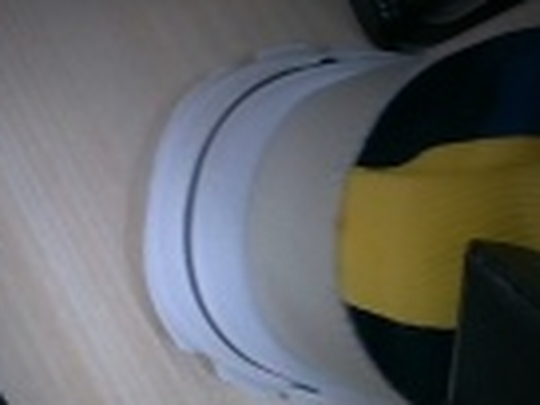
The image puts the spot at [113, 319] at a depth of 20.1cm.
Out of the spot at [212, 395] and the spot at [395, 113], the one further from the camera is the spot at [212, 395].
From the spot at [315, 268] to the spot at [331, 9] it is 9.1cm.
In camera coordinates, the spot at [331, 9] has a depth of 21.4cm.
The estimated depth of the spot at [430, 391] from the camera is 11.6cm.
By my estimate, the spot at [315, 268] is 14.3cm from the camera.
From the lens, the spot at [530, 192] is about 10.0cm away.
